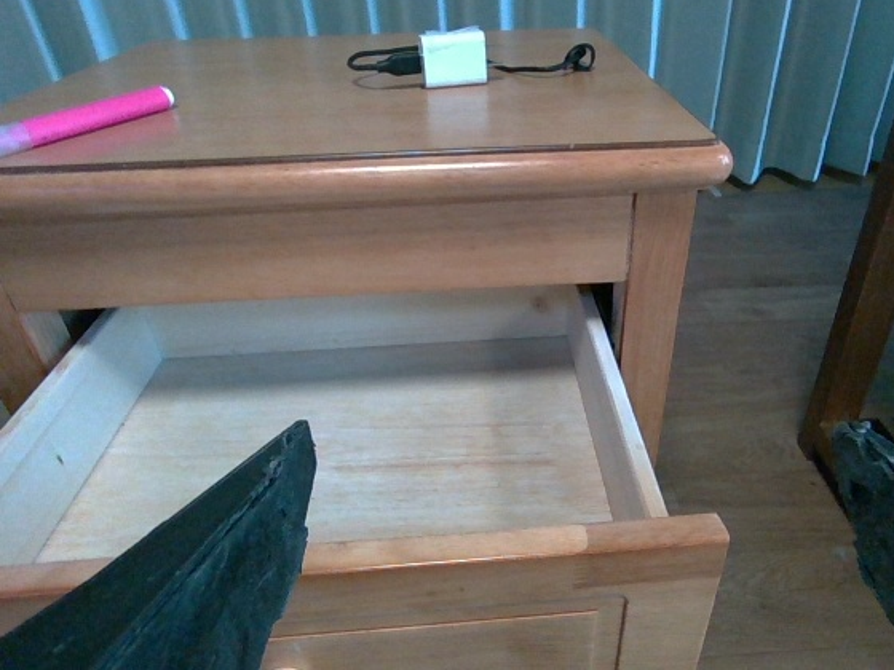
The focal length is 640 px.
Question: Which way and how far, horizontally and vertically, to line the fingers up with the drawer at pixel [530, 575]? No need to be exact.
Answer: 0 inches left; 6 inches down

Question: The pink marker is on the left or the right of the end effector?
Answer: left

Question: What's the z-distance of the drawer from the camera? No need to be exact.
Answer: roughly 10 inches

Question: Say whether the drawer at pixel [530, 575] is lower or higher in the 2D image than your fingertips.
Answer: lower

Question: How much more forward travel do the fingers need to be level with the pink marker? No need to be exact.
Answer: roughly 11 inches

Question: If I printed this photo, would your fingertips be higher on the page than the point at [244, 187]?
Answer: no

